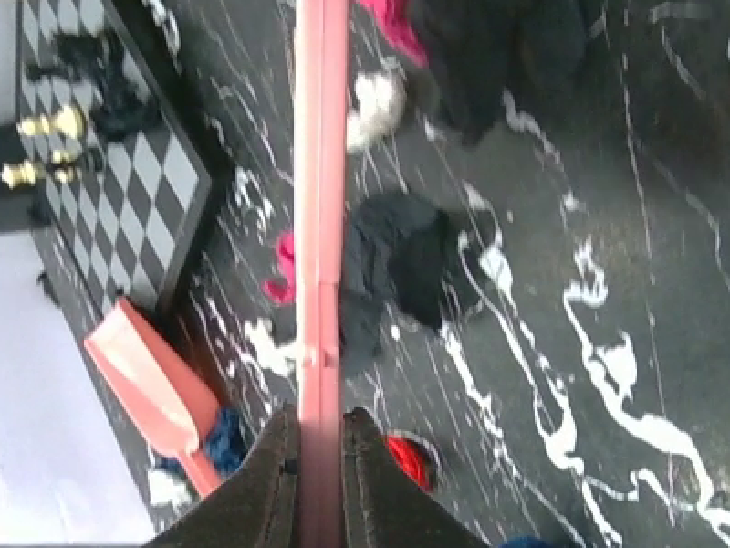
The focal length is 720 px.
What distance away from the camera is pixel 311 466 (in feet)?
0.379

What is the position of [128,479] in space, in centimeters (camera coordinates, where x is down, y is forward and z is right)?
(25.9, 87.3, -29.9)

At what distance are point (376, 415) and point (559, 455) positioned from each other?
0.121 m

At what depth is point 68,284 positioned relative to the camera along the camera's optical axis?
82.3 cm

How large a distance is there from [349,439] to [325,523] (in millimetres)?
17

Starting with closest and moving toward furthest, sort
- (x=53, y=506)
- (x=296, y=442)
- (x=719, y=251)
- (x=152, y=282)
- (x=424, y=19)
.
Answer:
(x=296, y=442), (x=719, y=251), (x=424, y=19), (x=152, y=282), (x=53, y=506)

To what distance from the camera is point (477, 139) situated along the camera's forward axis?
10.12 inches

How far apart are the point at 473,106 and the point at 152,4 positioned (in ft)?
0.996

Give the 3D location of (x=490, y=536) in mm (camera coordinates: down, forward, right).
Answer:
(125, 336, 60)

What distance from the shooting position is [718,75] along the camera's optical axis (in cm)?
20.9

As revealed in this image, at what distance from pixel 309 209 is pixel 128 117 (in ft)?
1.145

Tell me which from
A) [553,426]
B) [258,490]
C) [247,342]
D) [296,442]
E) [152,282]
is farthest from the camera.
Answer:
[152,282]

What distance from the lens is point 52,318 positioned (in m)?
0.919

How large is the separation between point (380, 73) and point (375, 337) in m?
0.128

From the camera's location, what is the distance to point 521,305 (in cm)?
28.6

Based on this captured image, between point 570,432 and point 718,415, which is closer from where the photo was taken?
point 718,415

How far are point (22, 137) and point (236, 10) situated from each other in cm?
44.4

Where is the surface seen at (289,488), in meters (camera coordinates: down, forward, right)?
(0.030, 0.099, -0.011)

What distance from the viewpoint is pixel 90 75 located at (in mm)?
488

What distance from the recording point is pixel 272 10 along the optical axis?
36.6 cm

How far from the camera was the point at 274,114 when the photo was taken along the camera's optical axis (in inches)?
15.30

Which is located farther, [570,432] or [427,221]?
[427,221]

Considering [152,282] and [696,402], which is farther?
[152,282]
